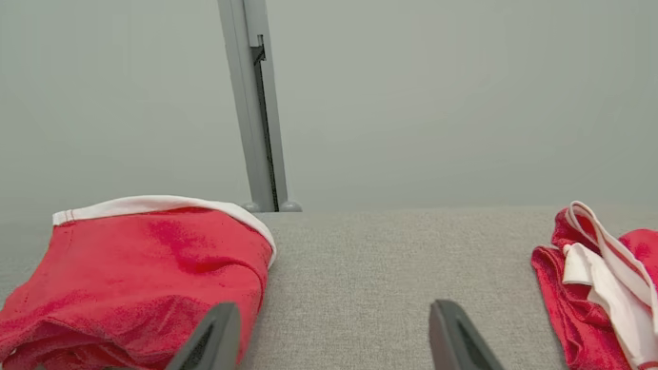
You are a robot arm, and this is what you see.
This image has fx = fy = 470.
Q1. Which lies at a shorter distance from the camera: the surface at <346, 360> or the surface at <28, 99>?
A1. The surface at <346, 360> is nearer.

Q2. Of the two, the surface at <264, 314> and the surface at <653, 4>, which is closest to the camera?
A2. The surface at <264, 314> is in front.

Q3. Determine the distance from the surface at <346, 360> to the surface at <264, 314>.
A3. Somewhere around 7.1 centimeters.

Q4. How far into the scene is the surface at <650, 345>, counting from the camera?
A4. 22.6 centimeters or so.

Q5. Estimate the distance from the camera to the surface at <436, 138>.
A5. Estimated at 79.0 centimeters.

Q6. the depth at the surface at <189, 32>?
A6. It's 77.0 centimeters away.

